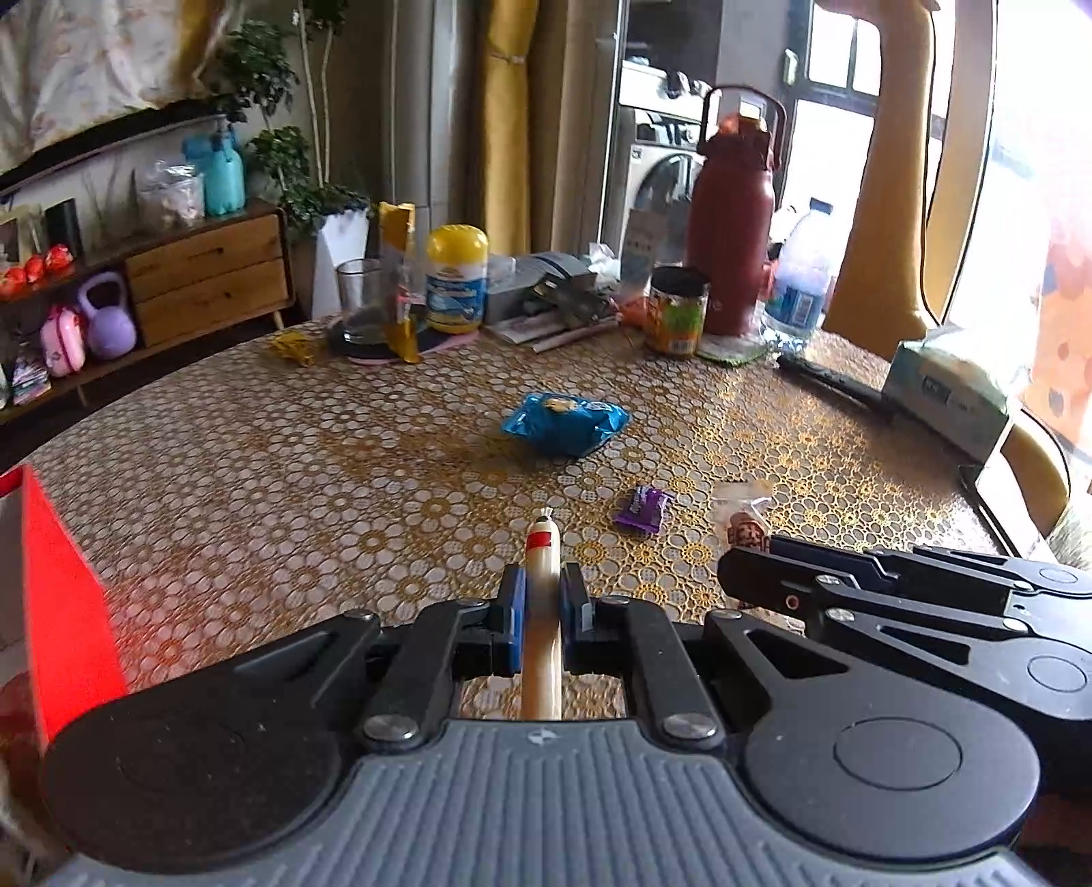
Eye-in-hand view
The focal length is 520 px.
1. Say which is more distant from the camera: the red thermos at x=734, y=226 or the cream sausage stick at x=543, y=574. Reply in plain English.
Between the red thermos at x=734, y=226 and the cream sausage stick at x=543, y=574, the one lying at greater depth is the red thermos.
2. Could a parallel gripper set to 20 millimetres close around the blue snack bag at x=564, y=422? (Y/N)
N.
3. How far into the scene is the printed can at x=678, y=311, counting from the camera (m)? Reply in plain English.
Seen from the camera, the printed can at x=678, y=311 lies at a depth of 0.476 metres.
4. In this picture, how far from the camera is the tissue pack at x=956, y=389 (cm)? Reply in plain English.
Along the camera's viewing axis, the tissue pack at x=956, y=389 is 39.9 centimetres out.
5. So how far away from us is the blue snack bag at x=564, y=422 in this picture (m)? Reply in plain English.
The blue snack bag at x=564, y=422 appears at a camera distance of 0.353 metres.
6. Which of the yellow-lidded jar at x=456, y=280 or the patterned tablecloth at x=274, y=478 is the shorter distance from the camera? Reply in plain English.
In the comparison between the yellow-lidded jar at x=456, y=280 and the patterned tablecloth at x=274, y=478, the closer to the camera is the patterned tablecloth.
